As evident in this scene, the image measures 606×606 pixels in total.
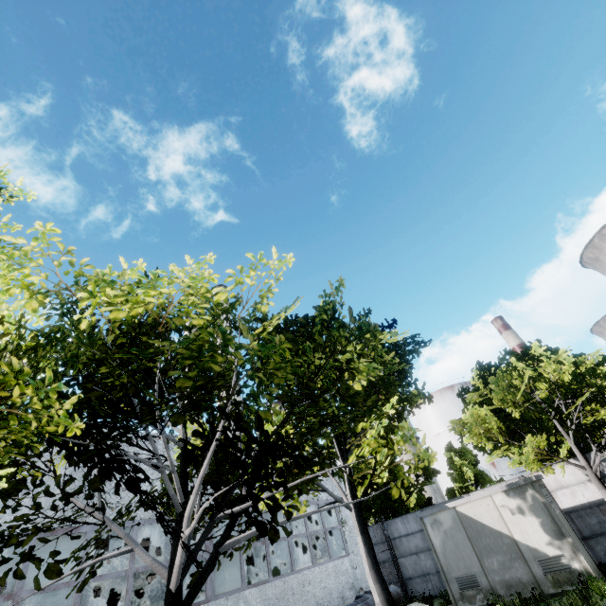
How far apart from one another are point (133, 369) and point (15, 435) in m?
1.43

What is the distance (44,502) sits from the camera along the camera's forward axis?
846cm

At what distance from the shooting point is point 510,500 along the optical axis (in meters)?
12.6

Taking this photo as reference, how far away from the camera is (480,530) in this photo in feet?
42.4

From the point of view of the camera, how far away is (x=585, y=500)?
45.2ft

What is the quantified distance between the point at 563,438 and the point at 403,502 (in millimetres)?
10812

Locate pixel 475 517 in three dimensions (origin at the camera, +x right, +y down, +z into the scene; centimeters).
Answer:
(753, 934, 1320)

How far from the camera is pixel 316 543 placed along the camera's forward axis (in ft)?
57.6

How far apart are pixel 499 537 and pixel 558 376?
707 cm

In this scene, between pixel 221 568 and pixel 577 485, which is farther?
pixel 221 568

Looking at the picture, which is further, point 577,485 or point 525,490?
point 577,485

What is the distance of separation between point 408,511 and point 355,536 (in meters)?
8.13

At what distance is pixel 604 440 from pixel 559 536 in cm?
403

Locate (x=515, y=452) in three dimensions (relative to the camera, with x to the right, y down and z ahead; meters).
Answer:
(8.78, 6.16, 12.51)

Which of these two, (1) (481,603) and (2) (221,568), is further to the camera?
(2) (221,568)

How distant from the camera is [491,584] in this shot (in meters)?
12.1

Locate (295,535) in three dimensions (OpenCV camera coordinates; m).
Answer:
(-0.32, 10.48, 13.66)

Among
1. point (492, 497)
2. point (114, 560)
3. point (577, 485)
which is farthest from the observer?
point (114, 560)

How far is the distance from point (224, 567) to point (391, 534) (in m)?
12.1

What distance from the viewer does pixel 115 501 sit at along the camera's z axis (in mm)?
9625

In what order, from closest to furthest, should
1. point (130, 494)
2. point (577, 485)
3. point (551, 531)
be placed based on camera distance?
point (130, 494)
point (551, 531)
point (577, 485)

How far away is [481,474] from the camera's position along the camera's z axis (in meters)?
24.4

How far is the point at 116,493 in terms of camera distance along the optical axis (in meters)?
4.16
